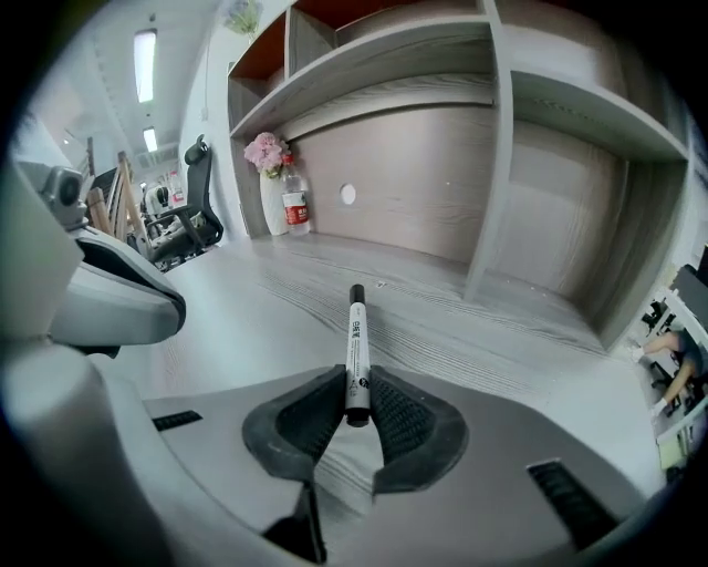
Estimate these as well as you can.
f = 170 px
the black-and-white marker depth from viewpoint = 12.7 centimeters
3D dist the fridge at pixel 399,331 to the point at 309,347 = No fridge in this image
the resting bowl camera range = No resting bowl in view
